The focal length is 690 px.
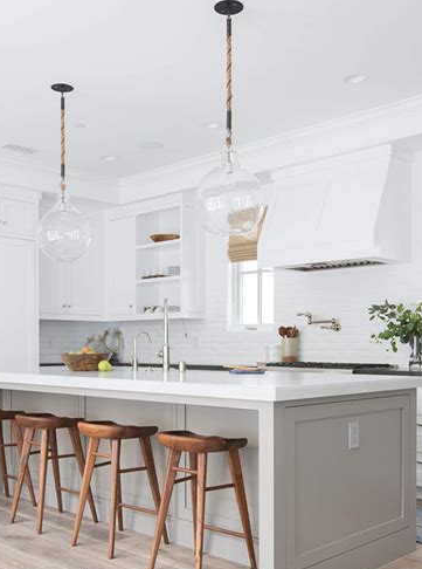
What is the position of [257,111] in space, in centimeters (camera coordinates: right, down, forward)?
(36, -133, 538)

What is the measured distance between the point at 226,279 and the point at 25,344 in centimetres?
213

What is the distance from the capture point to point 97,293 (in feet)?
25.7

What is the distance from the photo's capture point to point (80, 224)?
14.6 ft

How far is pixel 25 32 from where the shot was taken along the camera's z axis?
3974 mm

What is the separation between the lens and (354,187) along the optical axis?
553cm

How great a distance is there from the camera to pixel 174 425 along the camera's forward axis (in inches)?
148

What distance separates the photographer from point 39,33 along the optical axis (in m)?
3.99

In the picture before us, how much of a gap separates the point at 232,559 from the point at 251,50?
9.57 ft

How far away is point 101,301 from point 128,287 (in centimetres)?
44

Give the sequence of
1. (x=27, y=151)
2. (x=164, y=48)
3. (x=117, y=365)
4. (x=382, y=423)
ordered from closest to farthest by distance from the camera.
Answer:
(x=382, y=423) < (x=164, y=48) < (x=27, y=151) < (x=117, y=365)

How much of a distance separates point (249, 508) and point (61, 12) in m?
2.76

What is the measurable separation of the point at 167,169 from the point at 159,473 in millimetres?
3853

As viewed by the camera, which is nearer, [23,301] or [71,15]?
[71,15]

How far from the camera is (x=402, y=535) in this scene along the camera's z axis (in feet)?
11.6

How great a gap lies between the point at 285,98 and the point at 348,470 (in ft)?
9.56

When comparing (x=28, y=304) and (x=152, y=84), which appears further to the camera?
(x=28, y=304)

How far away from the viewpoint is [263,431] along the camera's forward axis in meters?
2.82

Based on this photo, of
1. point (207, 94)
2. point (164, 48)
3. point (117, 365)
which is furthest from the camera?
point (117, 365)

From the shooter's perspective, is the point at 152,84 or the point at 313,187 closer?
the point at 152,84

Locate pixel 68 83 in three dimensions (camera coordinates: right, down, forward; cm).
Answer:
(-98, -137, 476)

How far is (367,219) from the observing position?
534 cm

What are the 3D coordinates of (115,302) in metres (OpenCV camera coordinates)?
(-1.08, 0.20, 7.77)
